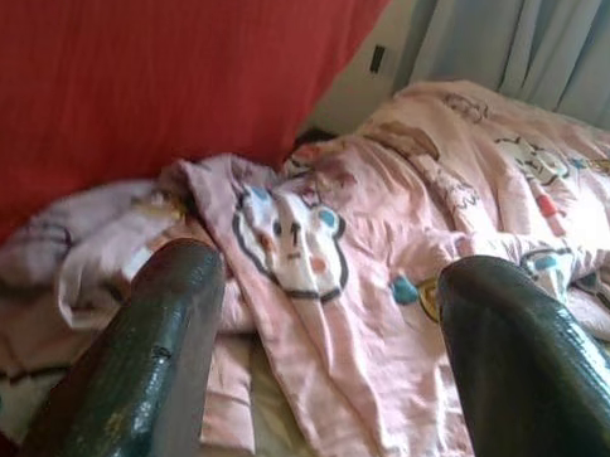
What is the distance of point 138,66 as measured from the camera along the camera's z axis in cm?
48.6

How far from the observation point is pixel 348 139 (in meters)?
1.10

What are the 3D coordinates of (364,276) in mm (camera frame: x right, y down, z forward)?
(75, 62, 646)

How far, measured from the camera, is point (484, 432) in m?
0.08

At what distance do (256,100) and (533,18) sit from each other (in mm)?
1092

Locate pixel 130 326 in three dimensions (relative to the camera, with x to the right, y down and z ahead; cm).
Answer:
(-2.4, 1.3, 6.8)

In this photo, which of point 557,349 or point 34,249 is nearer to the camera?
point 557,349

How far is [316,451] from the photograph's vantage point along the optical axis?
47.1 centimetres

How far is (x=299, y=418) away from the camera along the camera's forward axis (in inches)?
19.22

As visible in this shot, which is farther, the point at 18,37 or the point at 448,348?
the point at 18,37

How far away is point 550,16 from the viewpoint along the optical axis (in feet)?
4.74

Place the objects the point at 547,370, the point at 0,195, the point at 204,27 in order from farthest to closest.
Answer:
the point at 204,27, the point at 0,195, the point at 547,370

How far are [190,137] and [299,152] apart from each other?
48.4cm

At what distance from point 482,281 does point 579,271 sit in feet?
2.45

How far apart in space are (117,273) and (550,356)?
42.9 cm

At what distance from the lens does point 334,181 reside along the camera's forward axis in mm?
872

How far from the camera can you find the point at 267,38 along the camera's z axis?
626mm

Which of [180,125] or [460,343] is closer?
[460,343]

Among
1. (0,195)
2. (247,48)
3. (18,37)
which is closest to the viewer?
(18,37)

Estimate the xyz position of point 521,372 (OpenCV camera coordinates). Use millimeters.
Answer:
(30, 20, 70)

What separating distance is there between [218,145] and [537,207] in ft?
2.03

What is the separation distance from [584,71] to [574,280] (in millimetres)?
990

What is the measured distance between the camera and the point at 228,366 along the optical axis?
506 mm
